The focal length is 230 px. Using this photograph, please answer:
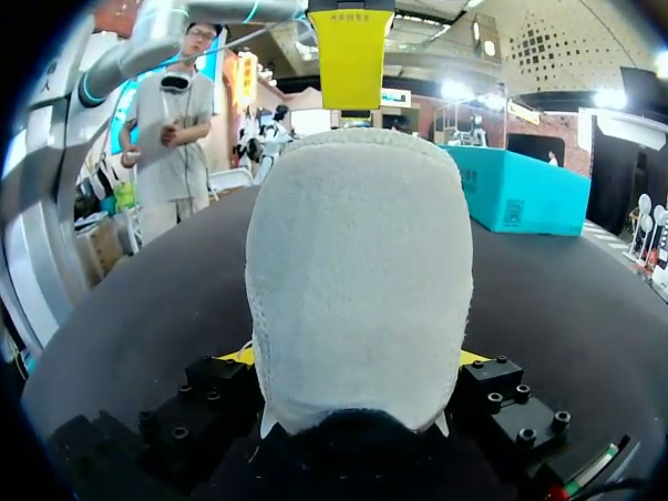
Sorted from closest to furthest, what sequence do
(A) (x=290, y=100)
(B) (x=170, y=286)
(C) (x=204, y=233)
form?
(B) (x=170, y=286) → (C) (x=204, y=233) → (A) (x=290, y=100)

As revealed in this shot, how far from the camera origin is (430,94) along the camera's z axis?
16.201ft

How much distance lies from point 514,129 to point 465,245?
6.53 m

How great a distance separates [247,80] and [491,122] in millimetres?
5678

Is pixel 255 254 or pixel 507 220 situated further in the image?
pixel 507 220

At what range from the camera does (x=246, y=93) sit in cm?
370.5

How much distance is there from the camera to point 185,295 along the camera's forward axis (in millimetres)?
205

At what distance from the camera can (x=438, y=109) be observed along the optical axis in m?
4.86

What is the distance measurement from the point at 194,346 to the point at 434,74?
716.8cm

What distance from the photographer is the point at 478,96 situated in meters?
4.20

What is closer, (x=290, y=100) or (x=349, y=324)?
(x=349, y=324)

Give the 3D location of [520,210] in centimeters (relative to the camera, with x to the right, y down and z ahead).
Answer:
(31.4, -7.5, 30.1)

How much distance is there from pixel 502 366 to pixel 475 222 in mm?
382

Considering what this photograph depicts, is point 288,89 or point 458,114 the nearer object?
point 458,114

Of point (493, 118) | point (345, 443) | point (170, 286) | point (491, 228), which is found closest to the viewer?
point (345, 443)

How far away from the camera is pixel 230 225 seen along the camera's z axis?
0.41m

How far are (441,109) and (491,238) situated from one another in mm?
6363

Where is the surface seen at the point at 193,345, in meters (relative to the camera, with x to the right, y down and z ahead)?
(-0.109, 0.070, 0.144)

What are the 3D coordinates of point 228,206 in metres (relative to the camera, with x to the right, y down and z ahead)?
(-0.278, -0.117, 0.564)

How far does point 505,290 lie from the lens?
0.598 feet

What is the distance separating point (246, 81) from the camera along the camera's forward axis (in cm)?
359.5

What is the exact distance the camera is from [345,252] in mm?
51

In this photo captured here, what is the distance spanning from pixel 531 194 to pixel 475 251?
0.599ft
